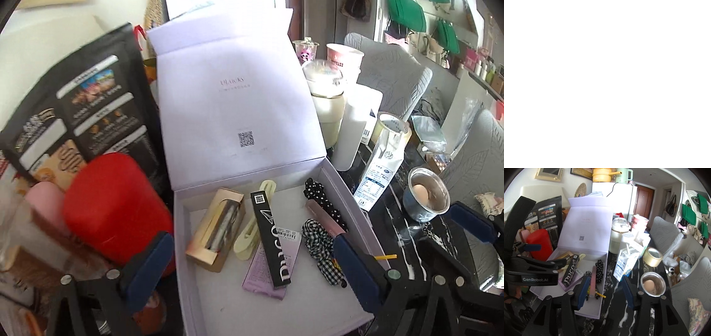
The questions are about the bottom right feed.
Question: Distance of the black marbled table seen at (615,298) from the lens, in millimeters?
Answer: 226 mm

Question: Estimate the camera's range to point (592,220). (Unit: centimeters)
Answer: 31.3 cm

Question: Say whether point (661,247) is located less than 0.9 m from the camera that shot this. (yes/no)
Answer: yes

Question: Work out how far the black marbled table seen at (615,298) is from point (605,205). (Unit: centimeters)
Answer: 38.4 cm

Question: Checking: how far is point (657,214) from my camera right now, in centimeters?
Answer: 224.9 cm

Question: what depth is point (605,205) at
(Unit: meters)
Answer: 0.317 m

